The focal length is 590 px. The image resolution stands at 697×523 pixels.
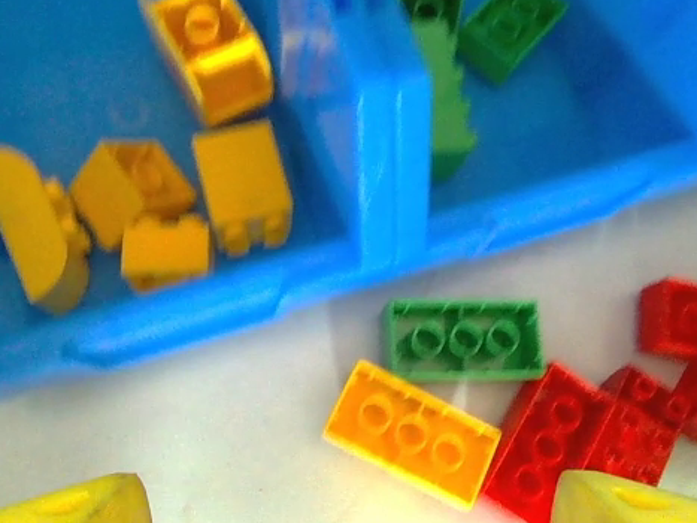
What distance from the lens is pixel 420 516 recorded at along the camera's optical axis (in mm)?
236

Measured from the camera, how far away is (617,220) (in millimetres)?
292

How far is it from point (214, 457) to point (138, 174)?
117mm

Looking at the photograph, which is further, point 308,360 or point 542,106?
point 542,106

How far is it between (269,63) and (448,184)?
98mm

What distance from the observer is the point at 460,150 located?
0.826 feet

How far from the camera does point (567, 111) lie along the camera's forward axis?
30.0 cm

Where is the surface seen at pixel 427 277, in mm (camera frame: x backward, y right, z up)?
(-268, 36, -7)

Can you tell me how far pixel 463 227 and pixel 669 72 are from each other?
11.7 cm

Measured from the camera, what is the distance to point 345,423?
8.79 inches

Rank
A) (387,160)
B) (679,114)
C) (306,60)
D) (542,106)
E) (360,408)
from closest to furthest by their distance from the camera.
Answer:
(387,160)
(306,60)
(360,408)
(679,114)
(542,106)

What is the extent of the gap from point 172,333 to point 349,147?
0.286ft

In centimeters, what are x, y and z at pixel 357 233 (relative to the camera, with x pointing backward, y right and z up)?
(-19.8, 0.3, 0.9)

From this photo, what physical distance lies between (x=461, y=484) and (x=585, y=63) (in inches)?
8.19

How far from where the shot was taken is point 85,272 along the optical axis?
0.234 meters

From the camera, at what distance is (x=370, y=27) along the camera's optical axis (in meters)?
0.168

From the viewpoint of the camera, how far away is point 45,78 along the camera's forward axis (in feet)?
0.866

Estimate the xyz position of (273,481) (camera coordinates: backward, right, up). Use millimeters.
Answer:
(-232, -30, -89)

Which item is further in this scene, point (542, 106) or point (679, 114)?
point (542, 106)

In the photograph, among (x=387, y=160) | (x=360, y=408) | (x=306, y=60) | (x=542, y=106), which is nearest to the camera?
(x=387, y=160)

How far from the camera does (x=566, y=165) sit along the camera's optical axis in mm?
291

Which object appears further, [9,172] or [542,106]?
[542,106]

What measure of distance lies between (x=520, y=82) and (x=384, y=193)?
0.155 metres
